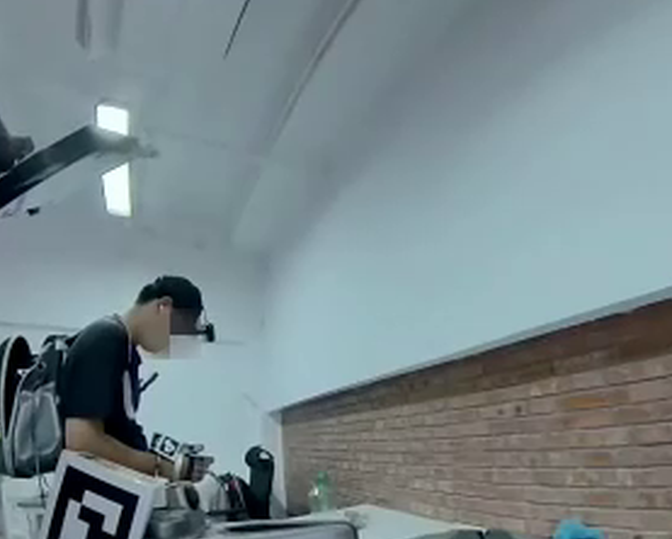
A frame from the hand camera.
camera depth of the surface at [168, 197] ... 353.8 cm
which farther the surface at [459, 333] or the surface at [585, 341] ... the surface at [459, 333]
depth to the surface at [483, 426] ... 114.6 cm
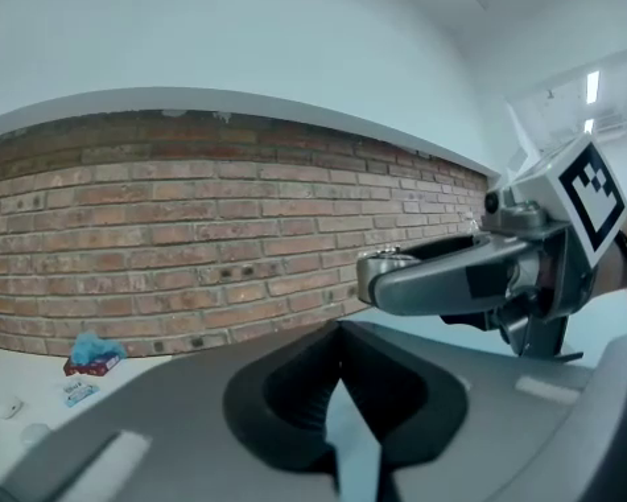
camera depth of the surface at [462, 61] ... 101.1 cm
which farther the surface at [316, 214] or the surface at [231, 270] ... the surface at [316, 214]
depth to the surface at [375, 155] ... 72.6 cm
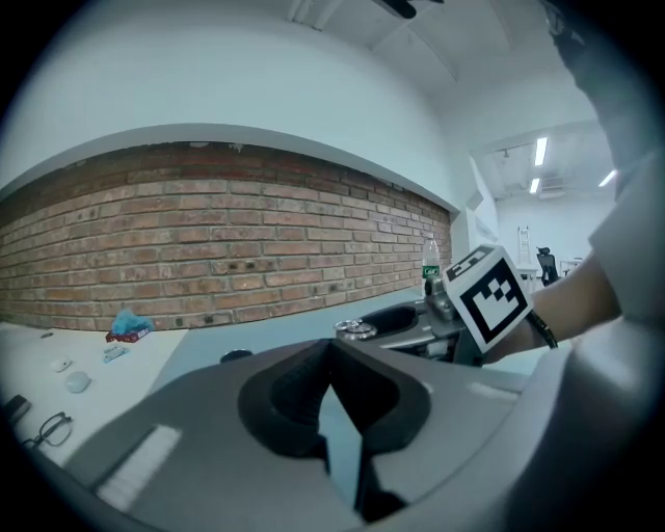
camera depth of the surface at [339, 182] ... 69.3 cm
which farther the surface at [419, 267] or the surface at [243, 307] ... the surface at [419, 267]
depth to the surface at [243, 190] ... 49.1 cm
